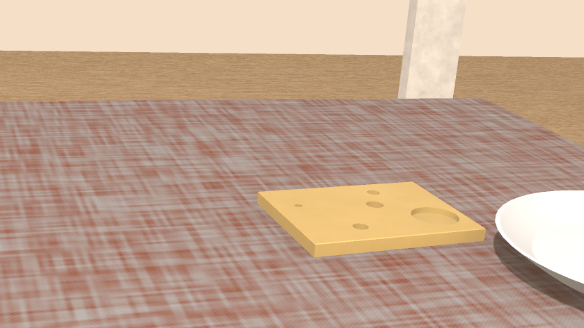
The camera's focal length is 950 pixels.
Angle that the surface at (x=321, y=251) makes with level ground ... 90°
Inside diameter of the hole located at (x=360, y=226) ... 1.0 cm
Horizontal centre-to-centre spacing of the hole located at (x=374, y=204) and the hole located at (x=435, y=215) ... 3.9 cm
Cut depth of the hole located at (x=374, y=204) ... 0.4 cm
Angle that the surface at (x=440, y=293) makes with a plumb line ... 90°
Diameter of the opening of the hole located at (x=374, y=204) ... 1.1 cm
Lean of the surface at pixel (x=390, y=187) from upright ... 90°
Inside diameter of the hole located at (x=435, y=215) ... 3.1 cm
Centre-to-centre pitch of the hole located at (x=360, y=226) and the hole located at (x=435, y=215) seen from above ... 5.7 cm
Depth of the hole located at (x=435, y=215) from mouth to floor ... 0.4 cm
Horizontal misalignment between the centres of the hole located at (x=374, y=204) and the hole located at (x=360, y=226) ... 4.3 cm
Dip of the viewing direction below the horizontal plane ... 18°
